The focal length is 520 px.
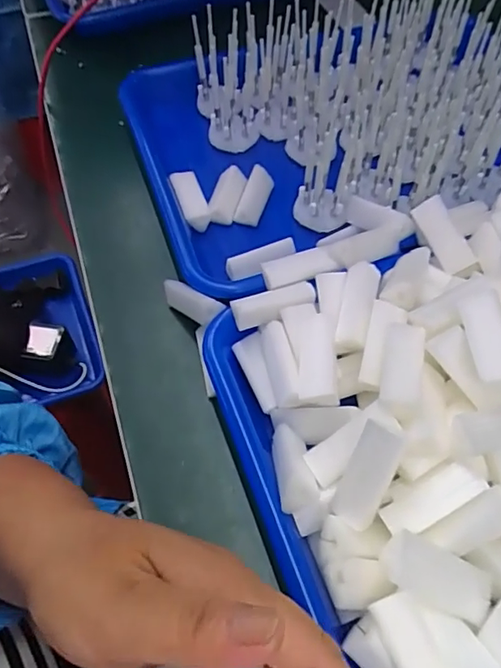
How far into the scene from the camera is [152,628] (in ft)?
0.503

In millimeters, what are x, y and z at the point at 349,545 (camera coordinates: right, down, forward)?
(43, 91, 222)

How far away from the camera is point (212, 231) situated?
1.217 ft

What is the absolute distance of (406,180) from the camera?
39.3 cm

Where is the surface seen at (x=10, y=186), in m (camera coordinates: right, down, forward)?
(-0.542, -0.334, 1.175)

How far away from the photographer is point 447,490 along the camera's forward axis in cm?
22.3

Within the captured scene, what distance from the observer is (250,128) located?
0.408 meters

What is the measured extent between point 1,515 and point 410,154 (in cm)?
35.4

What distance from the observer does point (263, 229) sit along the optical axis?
37.3cm

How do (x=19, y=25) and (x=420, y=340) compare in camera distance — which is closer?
(x=420, y=340)

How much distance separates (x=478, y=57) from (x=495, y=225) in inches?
7.46

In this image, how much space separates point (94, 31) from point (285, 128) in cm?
22.4

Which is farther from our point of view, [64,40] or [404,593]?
[64,40]

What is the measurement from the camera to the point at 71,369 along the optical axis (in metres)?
0.671

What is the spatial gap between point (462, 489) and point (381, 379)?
0.060 metres

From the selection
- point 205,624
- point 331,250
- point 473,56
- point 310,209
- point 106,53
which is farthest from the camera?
point 106,53

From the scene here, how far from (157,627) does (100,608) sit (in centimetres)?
2.1

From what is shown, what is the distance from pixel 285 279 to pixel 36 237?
3.595 ft

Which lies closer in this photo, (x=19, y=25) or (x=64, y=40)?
(x=64, y=40)

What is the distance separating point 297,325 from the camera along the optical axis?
0.280m

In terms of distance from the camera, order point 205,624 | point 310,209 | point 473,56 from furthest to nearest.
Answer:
point 473,56 > point 310,209 > point 205,624

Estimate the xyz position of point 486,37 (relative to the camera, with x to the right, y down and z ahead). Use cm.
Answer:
(18.2, -22.8, 39.9)

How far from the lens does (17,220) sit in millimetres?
1218
